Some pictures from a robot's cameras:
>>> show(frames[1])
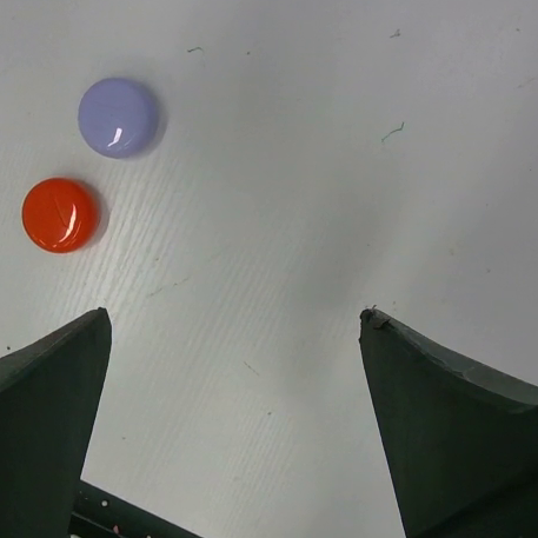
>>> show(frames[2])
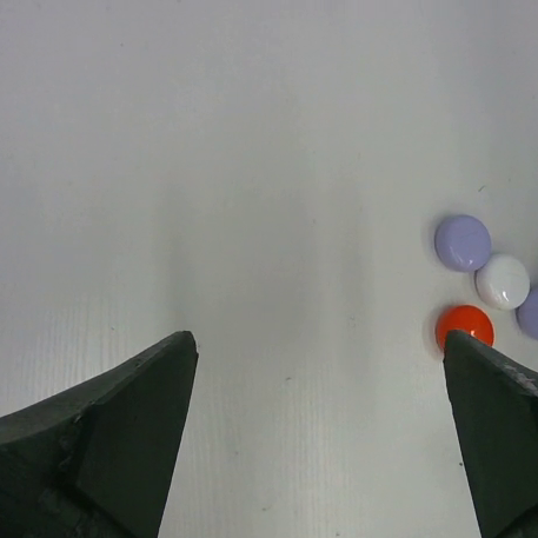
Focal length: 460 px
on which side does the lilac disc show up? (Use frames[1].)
left
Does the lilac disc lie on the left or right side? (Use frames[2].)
right
